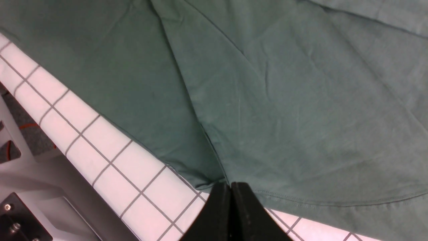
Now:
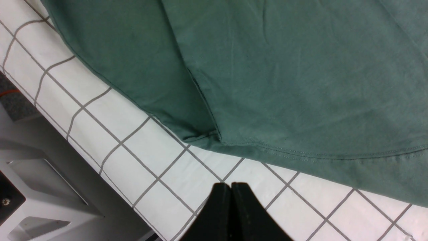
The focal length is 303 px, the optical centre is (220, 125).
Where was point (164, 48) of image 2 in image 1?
[179, 105]
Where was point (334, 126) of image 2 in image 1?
[331, 175]
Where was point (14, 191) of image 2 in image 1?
[43, 232]
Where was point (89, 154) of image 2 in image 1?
[111, 199]
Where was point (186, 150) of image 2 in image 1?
[198, 196]
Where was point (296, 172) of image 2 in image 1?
[298, 217]
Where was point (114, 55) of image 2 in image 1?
[136, 112]
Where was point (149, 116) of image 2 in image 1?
[165, 165]
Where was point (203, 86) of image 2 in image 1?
[213, 139]
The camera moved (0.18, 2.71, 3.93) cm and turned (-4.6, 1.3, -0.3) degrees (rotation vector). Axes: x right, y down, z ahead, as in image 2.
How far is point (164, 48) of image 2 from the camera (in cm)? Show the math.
In image 1: (179, 105)
Lens distortion: small
With the camera's turn undone = (179, 105) rotated by (4.6, -1.3, 0.3) degrees = (172, 80)
Disparity in y = 80 - 48 = 32 px
Pixels from centre = 80 - 125 = -45 px
Depth = (focal length * move down - pixels from centre * move ahead) / disparity = (303 * 2.71 - (-45) * 3.93) / 32 = (821.13 - (-176.85)) / 32 = 997.98 / 32 = 31.2 cm
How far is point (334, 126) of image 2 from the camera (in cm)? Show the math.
In image 1: (331, 175)
Lens distortion: small
With the camera's turn undone = (331, 175) rotated by (4.6, -1.3, 0.3) degrees = (322, 151)
Disparity in y = 151 - 126 = 25 px
Pixels from centre = 151 - 125 = 26 px
Depth = (focal length * move down - pixels from centre * move ahead) / disparity = (303 * 2.71 - 26 * 3.93) / 25 = (821.13 - 102.18) / 25 = 718.95 / 25 = 28.8 cm
